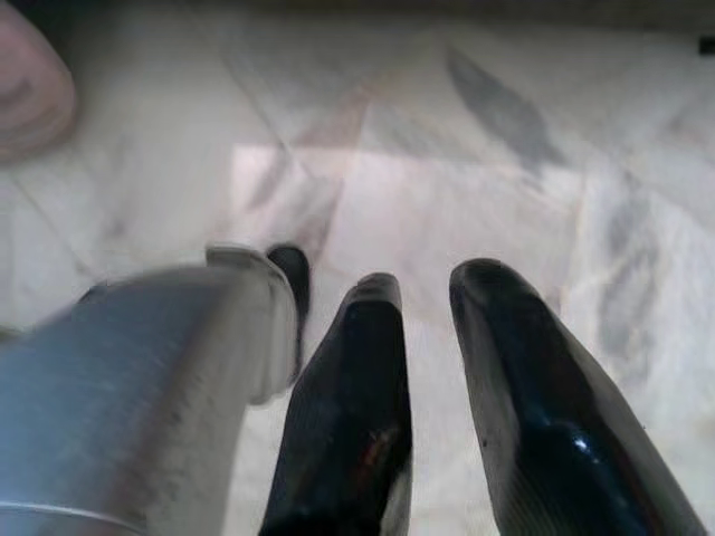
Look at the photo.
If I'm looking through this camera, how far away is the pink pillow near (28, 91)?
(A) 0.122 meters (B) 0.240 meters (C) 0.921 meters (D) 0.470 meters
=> D
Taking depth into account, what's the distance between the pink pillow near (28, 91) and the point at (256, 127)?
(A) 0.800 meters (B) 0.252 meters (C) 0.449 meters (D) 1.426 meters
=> B
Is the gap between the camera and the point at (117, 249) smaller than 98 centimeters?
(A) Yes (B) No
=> A
